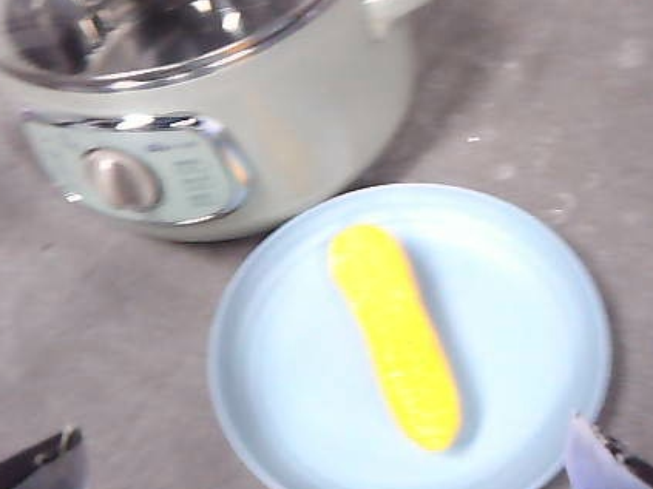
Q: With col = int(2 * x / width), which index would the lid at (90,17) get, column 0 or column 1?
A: Column 0.
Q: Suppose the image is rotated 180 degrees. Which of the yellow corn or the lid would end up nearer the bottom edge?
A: The lid.
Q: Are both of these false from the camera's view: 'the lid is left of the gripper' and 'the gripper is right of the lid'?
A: No.
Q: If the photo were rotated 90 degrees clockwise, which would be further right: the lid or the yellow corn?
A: The lid.
